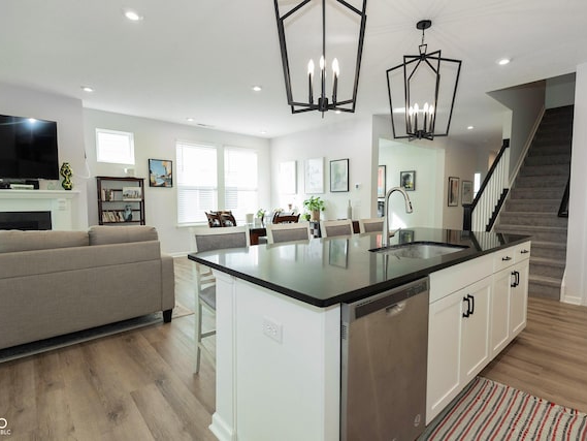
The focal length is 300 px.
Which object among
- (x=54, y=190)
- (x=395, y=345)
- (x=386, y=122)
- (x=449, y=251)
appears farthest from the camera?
(x=386, y=122)

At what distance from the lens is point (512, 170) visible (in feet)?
17.8

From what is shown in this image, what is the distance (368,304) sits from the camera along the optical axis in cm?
109

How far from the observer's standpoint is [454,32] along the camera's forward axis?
277 centimetres

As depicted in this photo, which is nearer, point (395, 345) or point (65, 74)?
point (395, 345)

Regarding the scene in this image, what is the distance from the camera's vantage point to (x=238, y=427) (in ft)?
4.82

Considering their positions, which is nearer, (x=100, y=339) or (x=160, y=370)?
(x=160, y=370)

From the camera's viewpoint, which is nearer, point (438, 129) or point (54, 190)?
point (54, 190)

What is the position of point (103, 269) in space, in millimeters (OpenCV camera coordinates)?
(-1671, 428, 2722)

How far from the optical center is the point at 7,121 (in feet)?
14.6

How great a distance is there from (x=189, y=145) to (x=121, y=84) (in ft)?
8.18

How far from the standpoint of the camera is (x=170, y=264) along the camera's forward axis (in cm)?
309

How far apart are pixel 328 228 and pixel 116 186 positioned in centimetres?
475

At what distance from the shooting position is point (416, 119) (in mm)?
2270

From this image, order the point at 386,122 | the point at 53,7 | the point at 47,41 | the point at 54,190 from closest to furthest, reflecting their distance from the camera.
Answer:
the point at 53,7 → the point at 47,41 → the point at 54,190 → the point at 386,122

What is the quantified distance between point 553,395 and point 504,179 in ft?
14.2

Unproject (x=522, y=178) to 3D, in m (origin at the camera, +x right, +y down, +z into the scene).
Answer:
(4.28, -0.79, 5.49)

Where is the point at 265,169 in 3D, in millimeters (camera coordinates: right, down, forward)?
(-723, -1335, 7998)

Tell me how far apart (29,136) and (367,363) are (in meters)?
5.72

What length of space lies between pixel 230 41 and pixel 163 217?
4.32 m

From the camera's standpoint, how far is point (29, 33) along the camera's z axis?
2966 mm

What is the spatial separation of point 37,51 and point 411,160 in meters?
7.55

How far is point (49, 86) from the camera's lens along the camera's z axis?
440 cm
